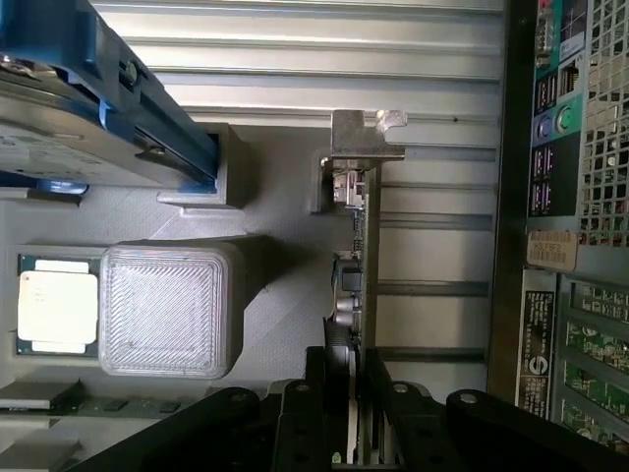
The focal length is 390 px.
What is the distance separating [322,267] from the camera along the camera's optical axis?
0.218 meters

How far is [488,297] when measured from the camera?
214mm

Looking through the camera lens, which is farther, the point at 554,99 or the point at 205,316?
the point at 554,99

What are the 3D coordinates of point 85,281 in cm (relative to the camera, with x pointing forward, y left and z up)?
(20.5, 12.2, -2.2)

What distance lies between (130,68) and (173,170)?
64 mm

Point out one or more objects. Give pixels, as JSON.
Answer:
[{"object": "gpu", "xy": [362, 236]}]

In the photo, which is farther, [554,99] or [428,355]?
[428,355]

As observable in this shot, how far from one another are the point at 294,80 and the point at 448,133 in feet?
0.310

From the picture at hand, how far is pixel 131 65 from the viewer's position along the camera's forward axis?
0.094 m

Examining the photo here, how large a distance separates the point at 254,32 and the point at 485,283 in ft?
0.650

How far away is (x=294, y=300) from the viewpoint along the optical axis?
218 millimetres

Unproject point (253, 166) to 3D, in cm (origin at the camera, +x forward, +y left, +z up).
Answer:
(21.8, 3.4, 4.1)

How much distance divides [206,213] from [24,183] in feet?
0.301

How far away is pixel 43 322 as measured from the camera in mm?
204

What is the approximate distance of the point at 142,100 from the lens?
101 millimetres

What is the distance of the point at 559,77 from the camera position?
0.600 feet

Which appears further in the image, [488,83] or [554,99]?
[488,83]

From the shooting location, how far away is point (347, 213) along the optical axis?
0.216m
